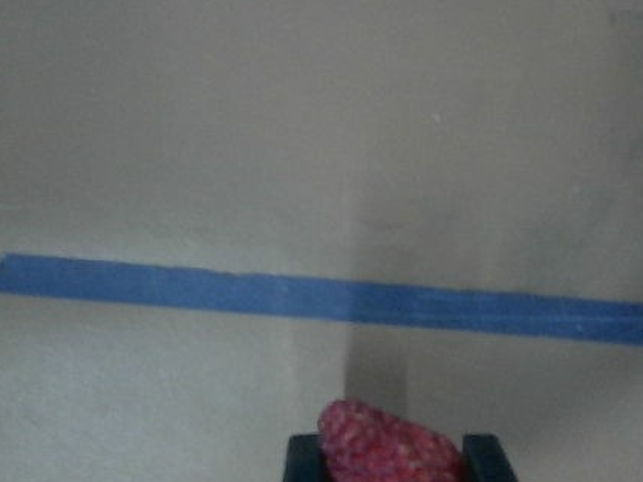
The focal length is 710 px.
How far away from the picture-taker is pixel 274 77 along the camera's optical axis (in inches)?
6.37

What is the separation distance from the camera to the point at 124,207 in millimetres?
169

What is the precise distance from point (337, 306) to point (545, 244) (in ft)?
0.17

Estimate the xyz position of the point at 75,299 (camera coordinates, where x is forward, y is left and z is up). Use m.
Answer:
(0.173, 0.059, -0.014)

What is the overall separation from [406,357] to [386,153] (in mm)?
49

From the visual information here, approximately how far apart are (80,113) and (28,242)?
3.3cm

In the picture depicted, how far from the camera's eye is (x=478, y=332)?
16.8 centimetres

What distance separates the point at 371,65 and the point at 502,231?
1.93 inches

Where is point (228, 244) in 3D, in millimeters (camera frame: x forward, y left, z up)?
(169, 22, -1)

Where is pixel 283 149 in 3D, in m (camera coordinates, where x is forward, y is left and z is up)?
(0.164, 0.009, 0.021)

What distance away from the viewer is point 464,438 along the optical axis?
0.16 m

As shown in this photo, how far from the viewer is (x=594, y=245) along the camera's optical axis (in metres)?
0.16

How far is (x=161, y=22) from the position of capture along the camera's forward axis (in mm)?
162

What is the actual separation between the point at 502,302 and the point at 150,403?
0.09 meters

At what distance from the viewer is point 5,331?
0.575ft

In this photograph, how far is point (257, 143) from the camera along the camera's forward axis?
0.16 m

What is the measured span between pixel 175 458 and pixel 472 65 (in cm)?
11.8

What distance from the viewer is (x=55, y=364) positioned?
0.577 feet
